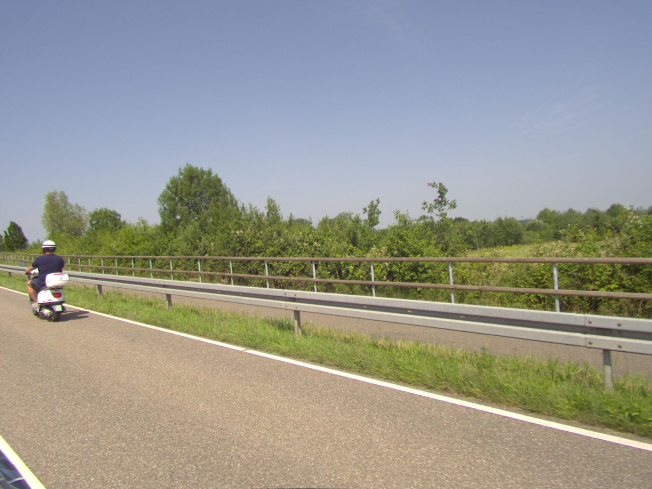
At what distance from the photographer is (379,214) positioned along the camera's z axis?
13.0m

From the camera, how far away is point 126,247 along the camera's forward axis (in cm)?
2103

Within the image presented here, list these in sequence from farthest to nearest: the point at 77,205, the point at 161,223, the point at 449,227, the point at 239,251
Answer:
the point at 77,205 > the point at 161,223 > the point at 239,251 > the point at 449,227

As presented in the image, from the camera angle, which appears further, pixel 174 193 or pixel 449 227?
pixel 174 193

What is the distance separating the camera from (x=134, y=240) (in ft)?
71.3

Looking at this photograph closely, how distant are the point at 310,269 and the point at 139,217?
13.4 m

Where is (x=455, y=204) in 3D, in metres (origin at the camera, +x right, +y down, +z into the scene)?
(3.62, -1.09, 11.60)

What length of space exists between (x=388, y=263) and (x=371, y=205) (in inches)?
93.5

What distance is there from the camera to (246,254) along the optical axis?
46.9 feet

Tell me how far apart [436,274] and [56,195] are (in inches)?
1944

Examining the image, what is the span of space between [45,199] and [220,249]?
40.7 meters

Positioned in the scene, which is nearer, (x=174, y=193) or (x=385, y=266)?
(x=385, y=266)

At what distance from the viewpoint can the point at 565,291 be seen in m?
7.40

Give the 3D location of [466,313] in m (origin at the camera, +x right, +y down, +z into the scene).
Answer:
(2.85, 1.35, 8.41)

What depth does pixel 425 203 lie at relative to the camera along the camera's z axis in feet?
40.1

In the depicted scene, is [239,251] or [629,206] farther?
[239,251]

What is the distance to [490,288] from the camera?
27.0 feet

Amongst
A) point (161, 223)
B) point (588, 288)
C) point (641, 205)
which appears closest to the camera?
point (588, 288)

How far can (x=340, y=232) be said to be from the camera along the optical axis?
515 inches

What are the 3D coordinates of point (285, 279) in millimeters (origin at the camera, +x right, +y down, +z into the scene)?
(-1212, 1008, 11947)

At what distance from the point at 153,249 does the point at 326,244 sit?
34.5 ft

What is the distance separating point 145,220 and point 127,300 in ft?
40.2

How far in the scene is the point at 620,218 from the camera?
29.4ft
